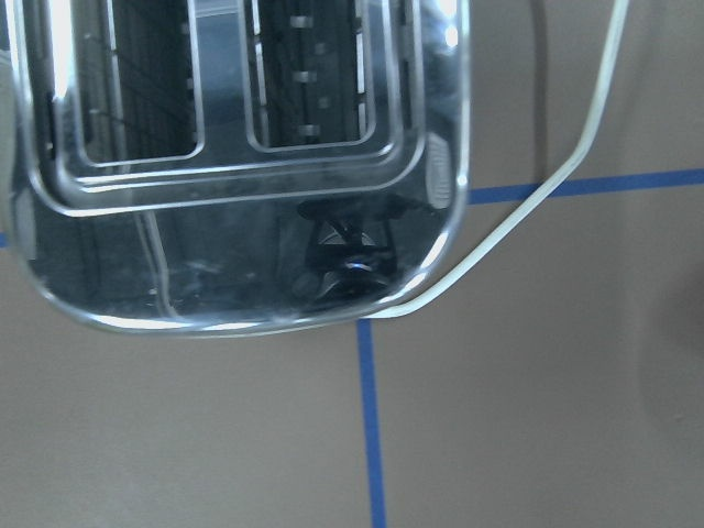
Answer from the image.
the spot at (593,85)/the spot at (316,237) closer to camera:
The spot at (316,237).
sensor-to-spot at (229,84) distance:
16 cm.
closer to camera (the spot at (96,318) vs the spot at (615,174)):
The spot at (96,318).
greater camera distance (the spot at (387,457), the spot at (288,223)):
The spot at (387,457).
